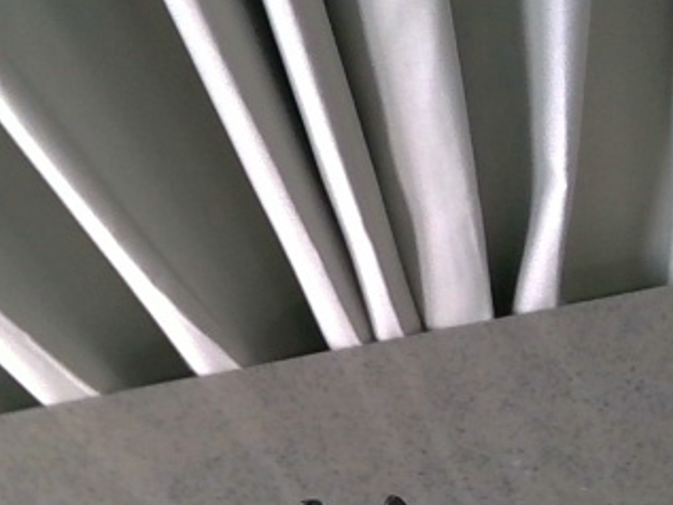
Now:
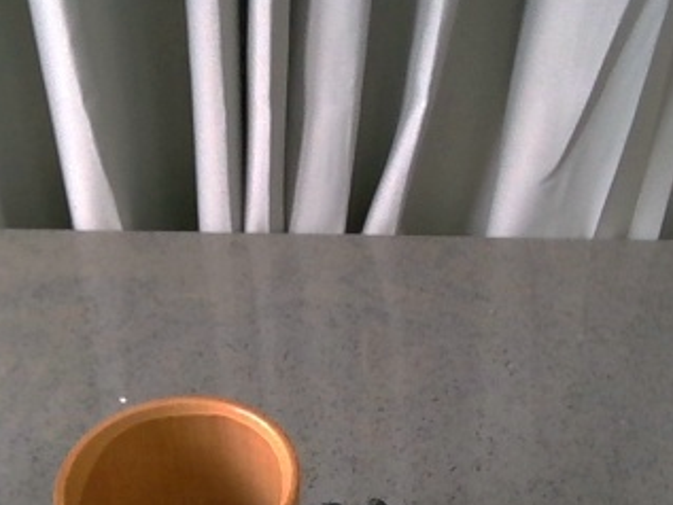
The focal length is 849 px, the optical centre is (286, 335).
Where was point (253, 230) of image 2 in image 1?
[387, 337]
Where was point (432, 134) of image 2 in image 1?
[580, 201]
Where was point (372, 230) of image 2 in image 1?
[526, 307]
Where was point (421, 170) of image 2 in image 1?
[574, 238]
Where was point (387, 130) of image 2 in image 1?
[520, 208]
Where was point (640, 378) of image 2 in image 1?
out of view
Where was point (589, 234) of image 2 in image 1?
out of view
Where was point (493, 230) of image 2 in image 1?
out of view
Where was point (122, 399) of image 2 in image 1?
out of view
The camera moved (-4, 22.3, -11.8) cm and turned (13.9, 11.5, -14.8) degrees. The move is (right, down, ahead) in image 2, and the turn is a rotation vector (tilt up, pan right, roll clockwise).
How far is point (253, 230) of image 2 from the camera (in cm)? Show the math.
In image 1: (387, 337)
Lens distortion: small
Corrected for the turn = (387, 337) rotated by (-13.9, -11.5, 14.8) degrees = (186, 550)
Parallax in y = 550 - 230 = 320 px
Pixels from centre = 550 - 335 = 215 px
Depth = (focal length × move down - pixels from centre × move ahead) / parallax = (849 × 22.3 - 215 × (-11.8)) / 320 = (18932.7 - (-2537)) / 320 = 21469.7 / 320 = 67.1 cm
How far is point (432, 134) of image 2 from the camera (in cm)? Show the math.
In image 1: (580, 201)
Lens distortion: small
Corrected for the turn = (580, 201) rotated by (-13.9, -11.5, 14.8) degrees = (397, 463)
Parallax in y = 463 - 134 = 329 px
Pixels from centre = 463 - 335 = 128 px
Depth = (focal length × move down - pixels from centre × move ahead) / parallax = (849 × 22.3 - 128 × (-11.8)) / 329 = (18932.7 - (-1510.4)) / 329 = 20443.1 / 329 = 62.1 cm
